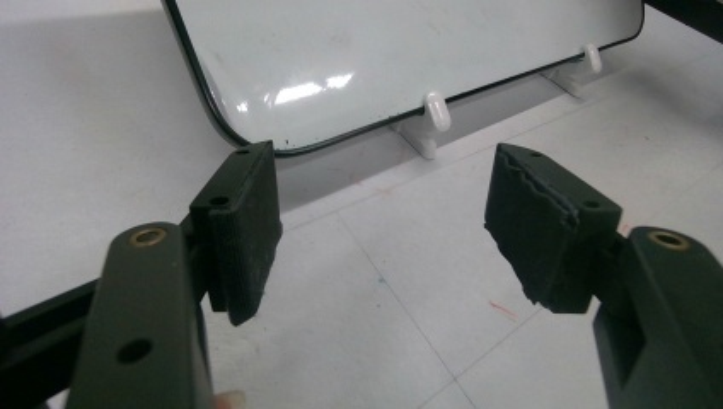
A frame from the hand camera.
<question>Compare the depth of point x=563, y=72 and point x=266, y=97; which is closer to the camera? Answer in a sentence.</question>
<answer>When point x=563, y=72 and point x=266, y=97 are compared by distance to the camera, the closer is point x=266, y=97.</answer>
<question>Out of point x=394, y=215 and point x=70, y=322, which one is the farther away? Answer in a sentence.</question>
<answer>Out of point x=394, y=215 and point x=70, y=322, the one further from the camera is point x=394, y=215.</answer>
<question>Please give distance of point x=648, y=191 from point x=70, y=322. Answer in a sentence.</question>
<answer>Measured in 3D, the distance from point x=648, y=191 to point x=70, y=322 is 300 mm.</answer>
